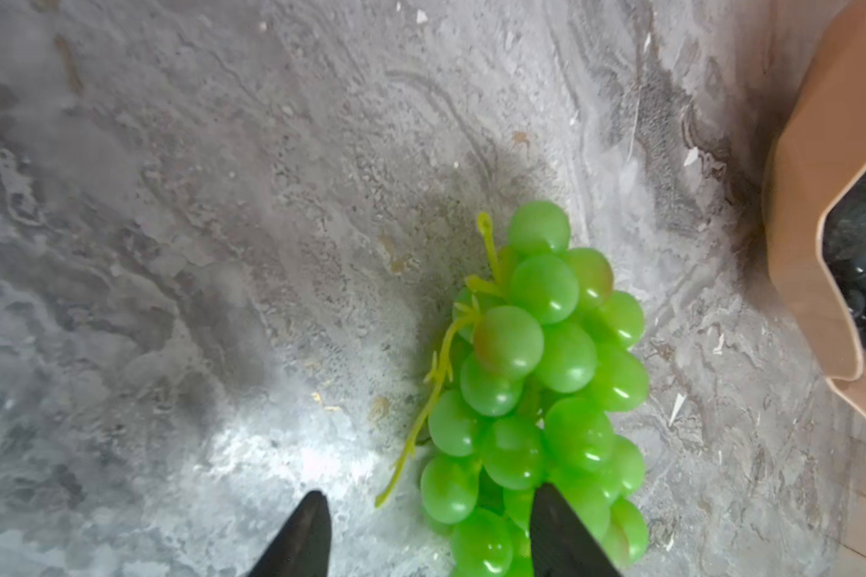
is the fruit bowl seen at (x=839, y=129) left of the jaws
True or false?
False

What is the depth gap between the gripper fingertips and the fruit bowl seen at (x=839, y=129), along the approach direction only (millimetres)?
115 mm forward.

